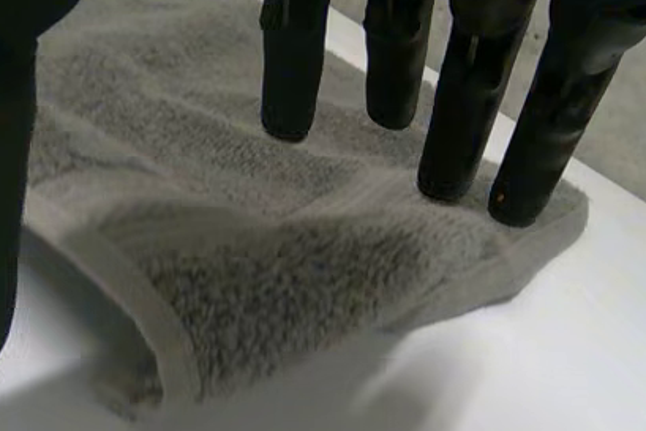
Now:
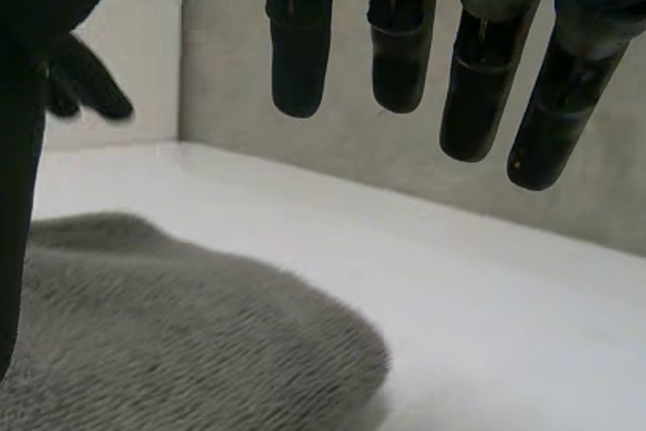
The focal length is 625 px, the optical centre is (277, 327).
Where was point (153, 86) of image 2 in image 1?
out of view
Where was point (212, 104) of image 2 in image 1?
out of view
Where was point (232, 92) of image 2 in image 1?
out of view
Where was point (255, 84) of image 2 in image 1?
out of view
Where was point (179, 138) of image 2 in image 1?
out of view
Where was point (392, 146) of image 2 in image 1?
out of view
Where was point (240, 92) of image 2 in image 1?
out of view
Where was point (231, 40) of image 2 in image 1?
out of view
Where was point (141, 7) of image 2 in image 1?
out of view
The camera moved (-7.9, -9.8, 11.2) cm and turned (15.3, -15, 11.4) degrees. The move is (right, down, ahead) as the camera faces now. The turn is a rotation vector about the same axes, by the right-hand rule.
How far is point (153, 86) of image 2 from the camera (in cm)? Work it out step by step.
Same point in image 1: out of view, so can't triangulate
Estimated depth ≈ 88.5 cm
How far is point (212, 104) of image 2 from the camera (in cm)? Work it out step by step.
Same point in image 1: out of view, so can't triangulate
Estimated depth ≈ 90.4 cm
